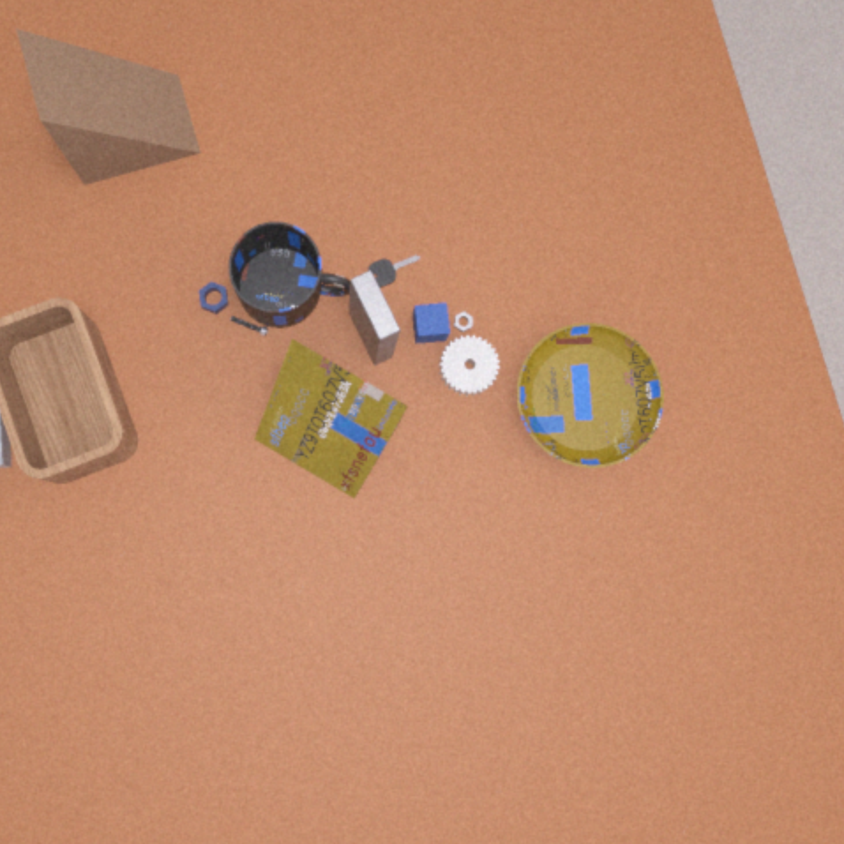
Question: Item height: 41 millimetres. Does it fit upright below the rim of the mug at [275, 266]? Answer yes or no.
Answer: yes

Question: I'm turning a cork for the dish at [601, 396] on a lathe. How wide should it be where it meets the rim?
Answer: approximately 131 millimetres

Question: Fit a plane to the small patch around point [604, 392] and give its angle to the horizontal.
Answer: approximately 0 degrees

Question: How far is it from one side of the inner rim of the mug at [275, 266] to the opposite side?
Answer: approximately 79 millimetres

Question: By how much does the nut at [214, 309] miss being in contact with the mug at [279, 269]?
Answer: approximately 10 millimetres

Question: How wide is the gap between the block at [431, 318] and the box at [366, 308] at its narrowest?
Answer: approximately 26 millimetres

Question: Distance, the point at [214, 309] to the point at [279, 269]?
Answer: approximately 75 millimetres

